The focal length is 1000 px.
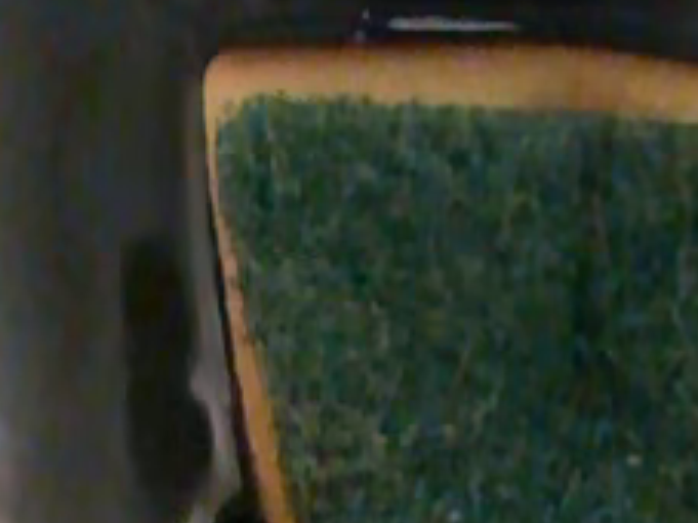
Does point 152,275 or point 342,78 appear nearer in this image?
point 342,78

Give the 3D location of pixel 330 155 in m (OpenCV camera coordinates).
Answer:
(-0.001, -0.007, 0.066)

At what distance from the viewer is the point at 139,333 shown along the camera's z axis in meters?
0.095

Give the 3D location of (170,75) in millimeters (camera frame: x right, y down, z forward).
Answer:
(-15, -16, 91)

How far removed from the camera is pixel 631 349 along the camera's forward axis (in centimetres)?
6.6

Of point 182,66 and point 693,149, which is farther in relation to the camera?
point 182,66

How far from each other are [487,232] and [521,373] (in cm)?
1.0

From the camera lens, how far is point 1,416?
9.7cm

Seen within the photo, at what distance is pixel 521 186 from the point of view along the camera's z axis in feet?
0.212

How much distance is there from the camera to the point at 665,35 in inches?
3.46

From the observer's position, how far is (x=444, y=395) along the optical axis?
69 mm

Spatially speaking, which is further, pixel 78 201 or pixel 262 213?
pixel 78 201

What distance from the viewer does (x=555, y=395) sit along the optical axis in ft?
0.223

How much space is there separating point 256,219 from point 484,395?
0.064 ft

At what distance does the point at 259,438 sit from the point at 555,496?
2.1cm

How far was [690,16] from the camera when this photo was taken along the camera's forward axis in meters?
0.088

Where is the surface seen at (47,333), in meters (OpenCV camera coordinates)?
(-0.026, 0.006, 0.095)

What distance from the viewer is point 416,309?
68 millimetres
